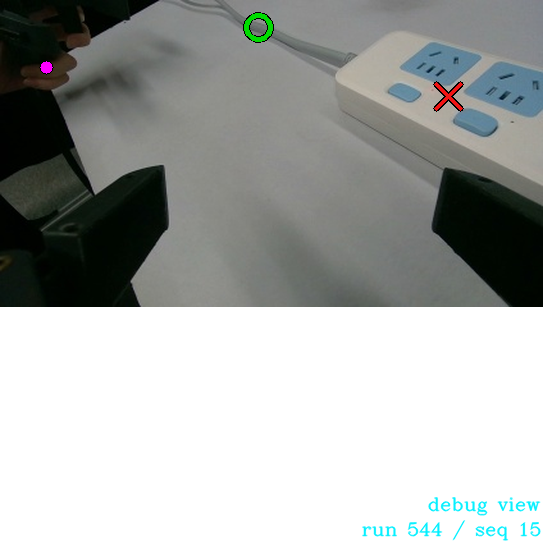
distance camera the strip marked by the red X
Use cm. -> 15.7
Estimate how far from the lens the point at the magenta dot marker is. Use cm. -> 29.3
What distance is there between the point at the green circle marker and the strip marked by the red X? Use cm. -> 22.9
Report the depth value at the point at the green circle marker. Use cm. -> 32.0
